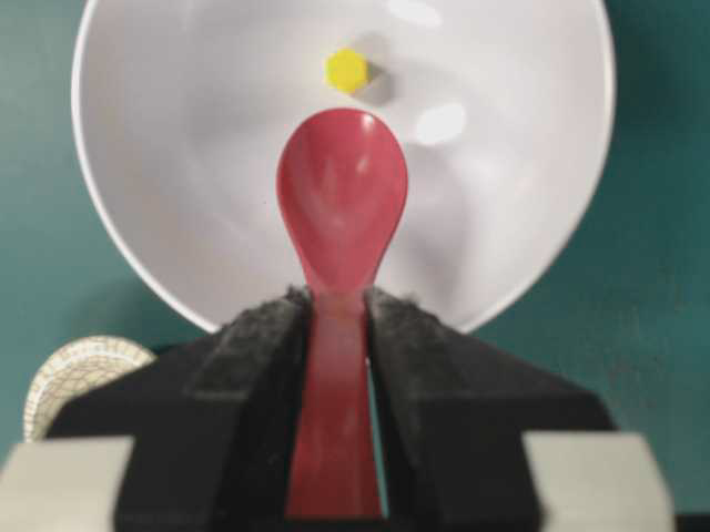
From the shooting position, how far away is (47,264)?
0.29m

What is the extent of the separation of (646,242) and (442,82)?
94 millimetres

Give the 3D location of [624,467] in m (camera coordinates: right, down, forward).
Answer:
(0.026, 0.018, 0.069)

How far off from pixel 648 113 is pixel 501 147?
0.209 feet

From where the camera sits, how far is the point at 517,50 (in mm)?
226

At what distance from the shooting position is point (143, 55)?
0.753 feet

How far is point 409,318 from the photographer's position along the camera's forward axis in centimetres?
12.3

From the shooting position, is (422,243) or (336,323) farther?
(422,243)

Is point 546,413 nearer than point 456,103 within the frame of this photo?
Yes

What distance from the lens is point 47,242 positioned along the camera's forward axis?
287 mm

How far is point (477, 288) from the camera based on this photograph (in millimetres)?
213

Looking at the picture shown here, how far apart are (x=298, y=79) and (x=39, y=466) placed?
207mm

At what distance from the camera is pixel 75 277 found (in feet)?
0.94

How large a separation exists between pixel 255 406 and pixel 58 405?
0.20 metres

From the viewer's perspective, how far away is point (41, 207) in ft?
0.94

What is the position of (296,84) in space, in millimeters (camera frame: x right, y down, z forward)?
(-19, -68, 256)

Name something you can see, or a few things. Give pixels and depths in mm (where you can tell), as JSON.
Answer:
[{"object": "block", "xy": [346, 69], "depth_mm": 248}, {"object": "spoon", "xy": [342, 204]}]

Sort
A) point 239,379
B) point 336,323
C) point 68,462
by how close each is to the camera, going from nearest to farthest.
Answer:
point 68,462, point 239,379, point 336,323
